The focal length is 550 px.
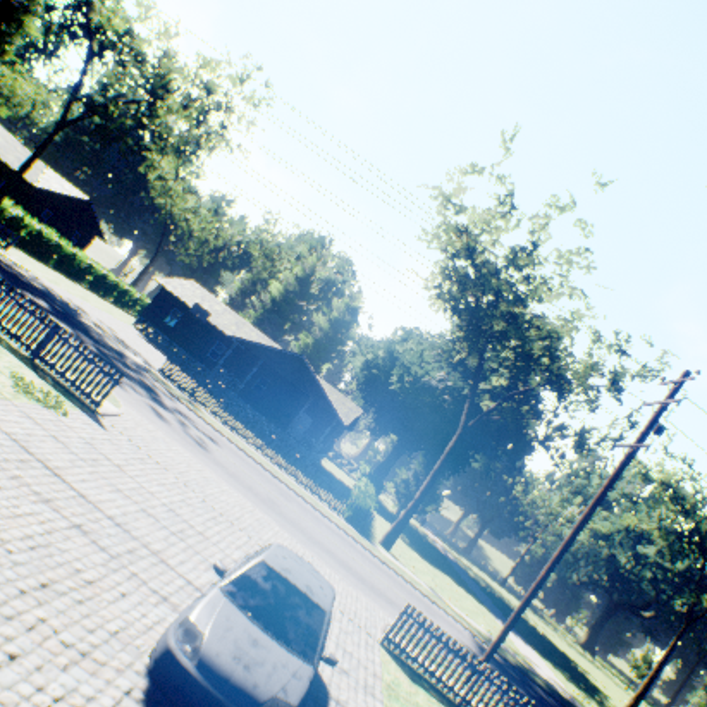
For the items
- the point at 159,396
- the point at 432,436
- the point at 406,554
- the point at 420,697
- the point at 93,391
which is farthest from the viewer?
the point at 432,436

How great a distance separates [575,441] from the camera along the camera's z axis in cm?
3426

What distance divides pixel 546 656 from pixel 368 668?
1333 inches

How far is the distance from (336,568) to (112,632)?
12363 mm

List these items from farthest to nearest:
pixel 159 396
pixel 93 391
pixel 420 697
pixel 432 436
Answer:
pixel 432 436
pixel 159 396
pixel 93 391
pixel 420 697

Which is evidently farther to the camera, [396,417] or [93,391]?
[396,417]

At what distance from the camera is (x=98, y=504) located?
10.1 m

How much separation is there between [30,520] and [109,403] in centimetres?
961

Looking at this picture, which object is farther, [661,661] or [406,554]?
[661,661]

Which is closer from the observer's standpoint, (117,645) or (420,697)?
(117,645)

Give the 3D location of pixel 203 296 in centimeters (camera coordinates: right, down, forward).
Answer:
(-1426, -517, 5289)

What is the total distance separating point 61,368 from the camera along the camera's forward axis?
15841 millimetres

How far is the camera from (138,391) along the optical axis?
22839mm

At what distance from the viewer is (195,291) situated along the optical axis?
5263 cm

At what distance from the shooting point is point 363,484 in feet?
124

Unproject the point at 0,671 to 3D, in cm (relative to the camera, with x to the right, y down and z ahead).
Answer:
(-337, 305, 511)

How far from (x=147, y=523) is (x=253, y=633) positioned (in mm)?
4855

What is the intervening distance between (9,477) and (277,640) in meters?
5.10

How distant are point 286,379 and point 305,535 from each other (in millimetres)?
26347

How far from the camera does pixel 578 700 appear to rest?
97.9 ft

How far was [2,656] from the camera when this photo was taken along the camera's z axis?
5300 millimetres

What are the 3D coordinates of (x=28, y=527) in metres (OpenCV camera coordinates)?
(-4.63, 2.50, 7.75)

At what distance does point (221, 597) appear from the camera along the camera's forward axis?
23.4 ft
